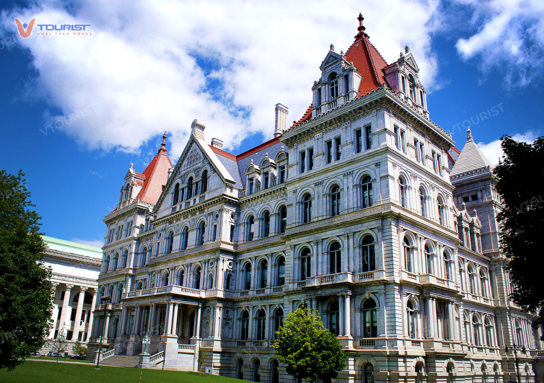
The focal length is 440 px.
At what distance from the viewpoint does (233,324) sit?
43344 millimetres

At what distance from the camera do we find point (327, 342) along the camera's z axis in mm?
28109

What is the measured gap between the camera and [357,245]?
32062 millimetres

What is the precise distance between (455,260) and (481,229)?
50.0 ft

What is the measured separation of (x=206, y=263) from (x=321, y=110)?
1976cm

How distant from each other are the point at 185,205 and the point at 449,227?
2923cm

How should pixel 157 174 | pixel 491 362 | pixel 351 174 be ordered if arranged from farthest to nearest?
pixel 157 174, pixel 491 362, pixel 351 174

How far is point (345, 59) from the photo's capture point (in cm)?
3812

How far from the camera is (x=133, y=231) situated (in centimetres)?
6181

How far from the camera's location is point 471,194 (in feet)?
167

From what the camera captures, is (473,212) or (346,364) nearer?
(346,364)

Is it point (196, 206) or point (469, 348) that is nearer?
point (469, 348)

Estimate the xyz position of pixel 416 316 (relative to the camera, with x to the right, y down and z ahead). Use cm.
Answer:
(1006, 870, 3056)

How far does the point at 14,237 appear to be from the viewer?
23922 millimetres

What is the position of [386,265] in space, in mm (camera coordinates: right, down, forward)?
(7791, 5014, 29953)

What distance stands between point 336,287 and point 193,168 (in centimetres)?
2683

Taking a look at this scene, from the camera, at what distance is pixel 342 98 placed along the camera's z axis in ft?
121

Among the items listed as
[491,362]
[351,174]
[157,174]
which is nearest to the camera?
[351,174]

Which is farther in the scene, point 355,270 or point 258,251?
point 258,251

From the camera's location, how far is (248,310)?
42.4 meters

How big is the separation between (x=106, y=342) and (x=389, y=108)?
47.6 metres

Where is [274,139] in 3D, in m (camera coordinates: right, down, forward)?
(0.28, -5.85, 49.62)

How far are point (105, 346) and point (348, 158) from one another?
41.5 m
